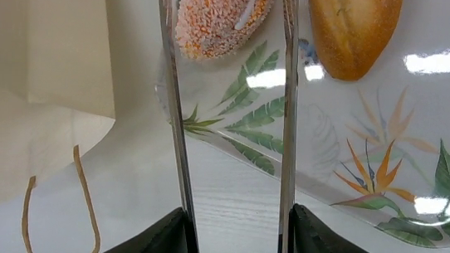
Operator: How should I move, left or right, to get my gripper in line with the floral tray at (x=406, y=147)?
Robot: Right
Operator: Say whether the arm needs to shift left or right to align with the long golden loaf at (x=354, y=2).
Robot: Right
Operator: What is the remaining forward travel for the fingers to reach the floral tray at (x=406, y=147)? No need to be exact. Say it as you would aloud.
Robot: Ten centimetres
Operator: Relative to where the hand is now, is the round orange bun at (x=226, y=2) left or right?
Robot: Left
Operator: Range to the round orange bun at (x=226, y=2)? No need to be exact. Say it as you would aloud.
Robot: Twenty-five centimetres
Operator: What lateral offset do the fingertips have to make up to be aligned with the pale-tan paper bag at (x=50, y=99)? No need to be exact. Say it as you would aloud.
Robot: Left: thirteen centimetres
